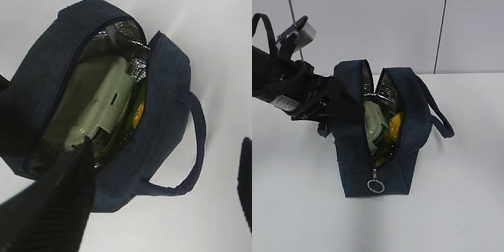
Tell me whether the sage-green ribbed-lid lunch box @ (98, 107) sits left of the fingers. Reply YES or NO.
YES.
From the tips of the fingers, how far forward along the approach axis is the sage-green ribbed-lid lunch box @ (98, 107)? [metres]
0.236
